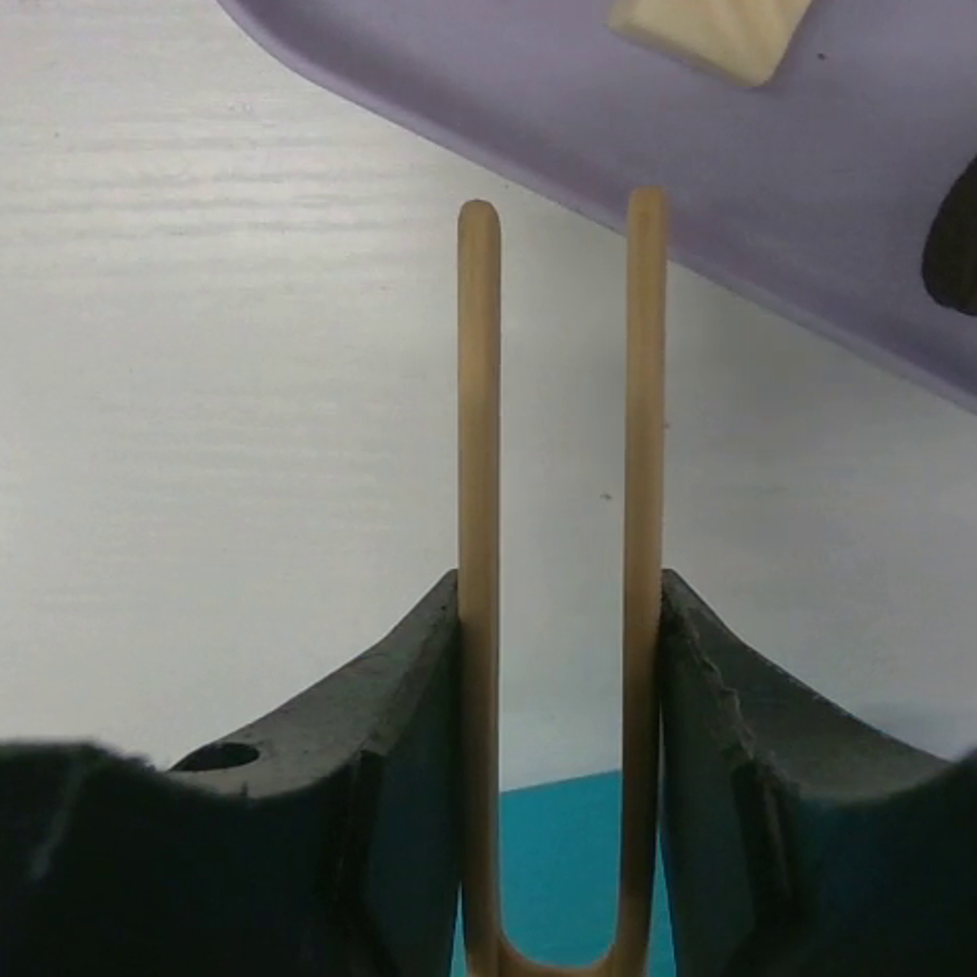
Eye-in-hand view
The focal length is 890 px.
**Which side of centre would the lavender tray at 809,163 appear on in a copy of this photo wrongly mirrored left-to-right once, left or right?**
Left

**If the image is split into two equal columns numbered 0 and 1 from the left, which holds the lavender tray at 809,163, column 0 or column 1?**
Column 1

